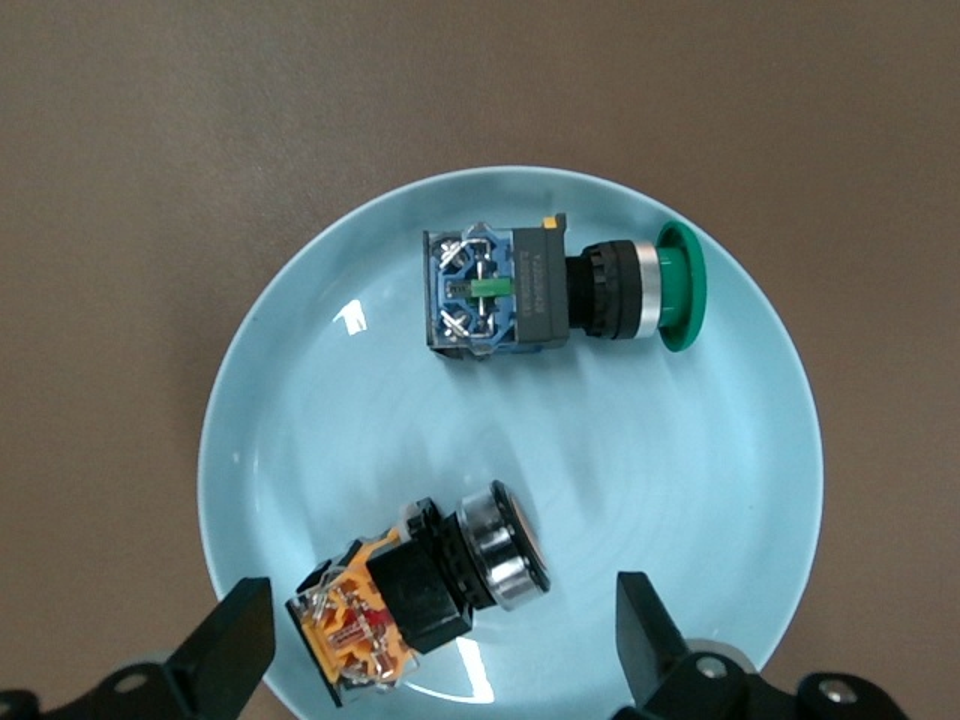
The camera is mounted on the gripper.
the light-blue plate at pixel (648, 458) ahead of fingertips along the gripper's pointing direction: 1.2 inches
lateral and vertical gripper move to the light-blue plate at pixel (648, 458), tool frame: right 2.5 inches, up 1.2 inches
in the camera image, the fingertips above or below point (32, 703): above
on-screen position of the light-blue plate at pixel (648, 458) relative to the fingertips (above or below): above
